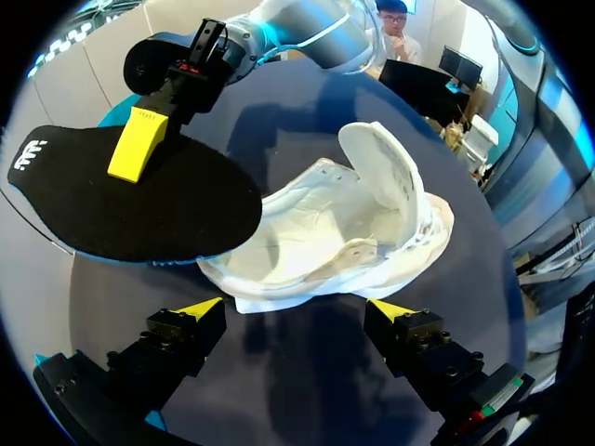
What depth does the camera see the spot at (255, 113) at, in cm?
approximately 39.8 cm
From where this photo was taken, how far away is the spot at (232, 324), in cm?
approximately 19.9 cm
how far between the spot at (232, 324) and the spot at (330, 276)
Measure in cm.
approximately 14.1 cm
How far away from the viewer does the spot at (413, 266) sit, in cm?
approximately 17.0 cm
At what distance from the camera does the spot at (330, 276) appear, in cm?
approximately 13.1 cm
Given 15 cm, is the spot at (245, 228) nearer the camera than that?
yes
